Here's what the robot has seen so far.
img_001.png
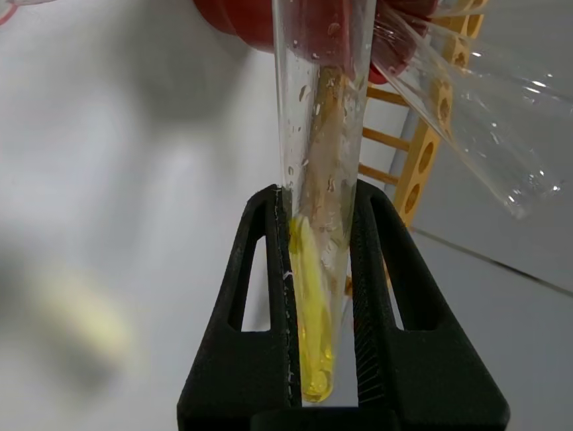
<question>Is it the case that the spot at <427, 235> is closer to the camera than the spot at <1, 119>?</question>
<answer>no</answer>
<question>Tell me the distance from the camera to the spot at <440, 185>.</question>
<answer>about 49.0 cm</answer>
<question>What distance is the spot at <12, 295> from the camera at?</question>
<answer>about 17.6 cm</answer>
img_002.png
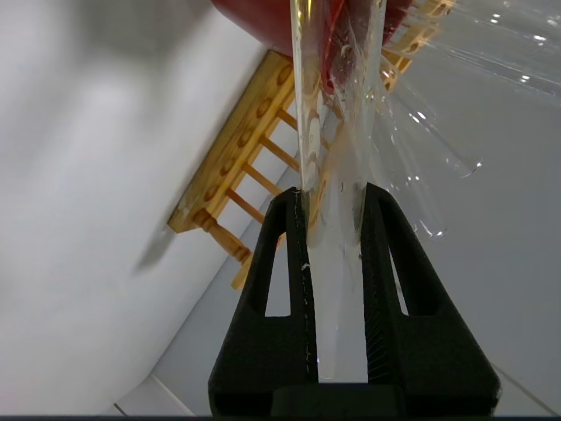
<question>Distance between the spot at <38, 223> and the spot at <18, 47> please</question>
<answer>about 10.3 cm</answer>
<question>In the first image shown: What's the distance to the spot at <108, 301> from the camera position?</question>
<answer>about 22.3 cm</answer>
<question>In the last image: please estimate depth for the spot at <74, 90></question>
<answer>about 17.9 cm</answer>
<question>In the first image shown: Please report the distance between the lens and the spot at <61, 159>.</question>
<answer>about 17.2 cm</answer>
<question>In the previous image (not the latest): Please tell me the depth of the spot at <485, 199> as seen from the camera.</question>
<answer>about 46.5 cm</answer>
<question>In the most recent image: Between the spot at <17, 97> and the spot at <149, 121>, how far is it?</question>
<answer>about 8.0 cm</answer>
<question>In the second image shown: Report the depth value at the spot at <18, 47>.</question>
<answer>about 14.7 cm</answer>
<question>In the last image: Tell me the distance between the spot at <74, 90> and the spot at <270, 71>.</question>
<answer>about 14.9 cm</answer>
